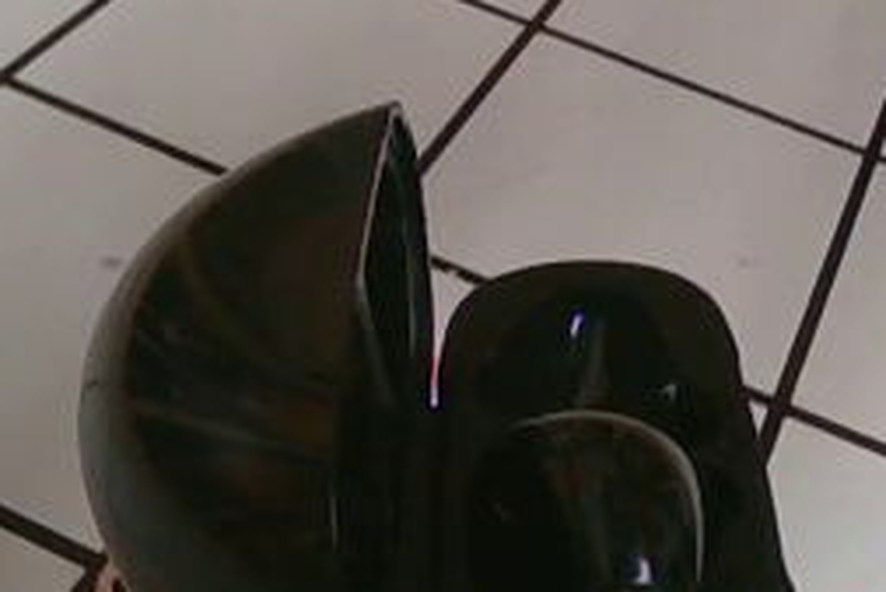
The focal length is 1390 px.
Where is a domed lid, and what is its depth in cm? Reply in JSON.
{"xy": [253, 408], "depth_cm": 6.6}
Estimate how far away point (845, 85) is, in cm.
39.8
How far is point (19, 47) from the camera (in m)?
0.34
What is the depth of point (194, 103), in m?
0.34
